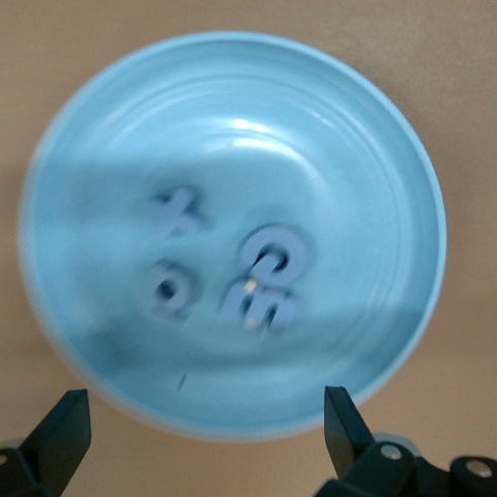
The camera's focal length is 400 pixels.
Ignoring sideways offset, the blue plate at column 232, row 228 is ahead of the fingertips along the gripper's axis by 48 millimeters.
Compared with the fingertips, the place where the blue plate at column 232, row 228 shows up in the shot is higher.
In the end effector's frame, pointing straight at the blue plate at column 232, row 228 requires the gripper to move up.
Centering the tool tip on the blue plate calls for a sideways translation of 11 millimeters right.
